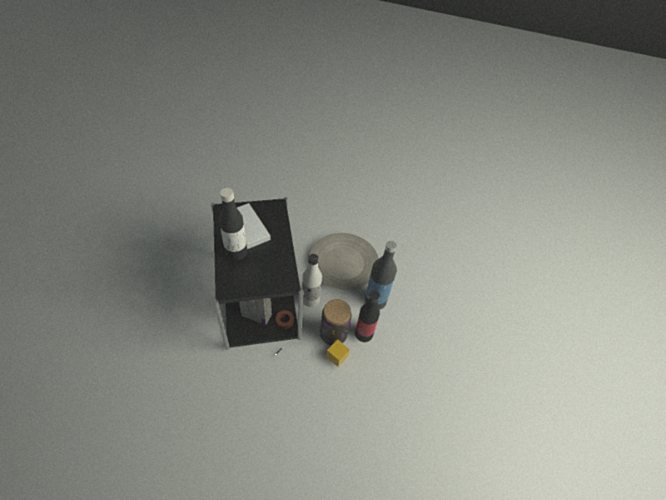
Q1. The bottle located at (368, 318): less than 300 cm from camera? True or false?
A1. True

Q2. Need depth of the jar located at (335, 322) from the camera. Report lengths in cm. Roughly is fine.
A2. 126 cm

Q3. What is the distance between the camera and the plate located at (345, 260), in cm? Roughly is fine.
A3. 158 cm

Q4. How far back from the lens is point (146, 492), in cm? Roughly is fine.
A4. 110 cm

